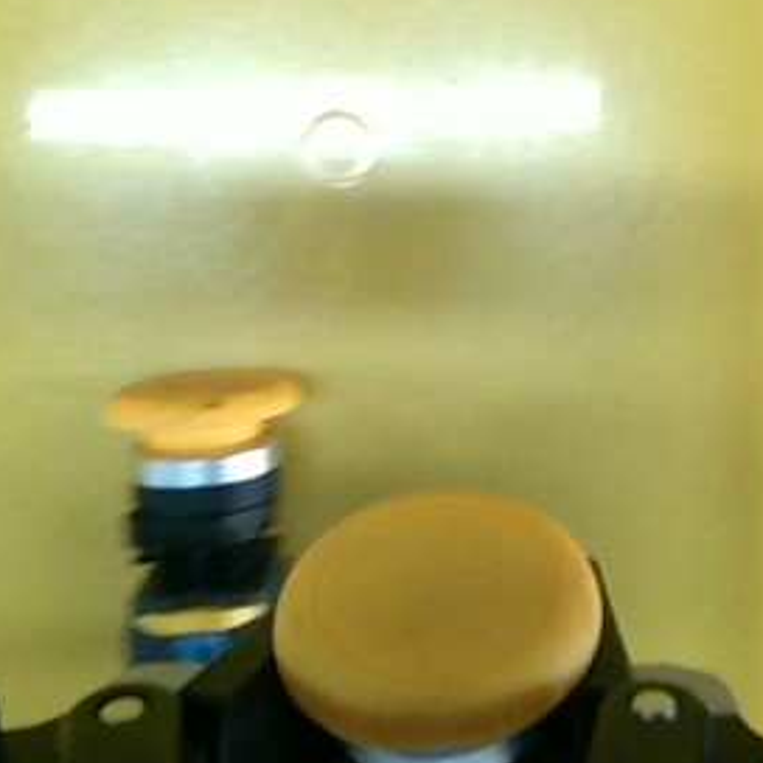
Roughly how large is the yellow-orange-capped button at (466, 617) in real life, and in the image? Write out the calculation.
True size ≈ 3.7 cm
Opposite edges: (276, 641), (602, 601)
Size in the image = √((602 - 276)² + (641 - 601)²) = 328 px
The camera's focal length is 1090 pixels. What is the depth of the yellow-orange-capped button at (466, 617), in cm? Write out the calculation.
Depth = focal length × true size / size in the image = 1090 × 3.7 / 328 = 12.3 cm
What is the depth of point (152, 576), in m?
0.217
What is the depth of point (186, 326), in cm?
23.9
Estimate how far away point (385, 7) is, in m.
0.242
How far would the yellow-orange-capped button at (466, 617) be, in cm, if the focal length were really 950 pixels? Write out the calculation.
Depth = focal length × true size / size in the image = 950 × 3.7 / 328 = 10.7 cm
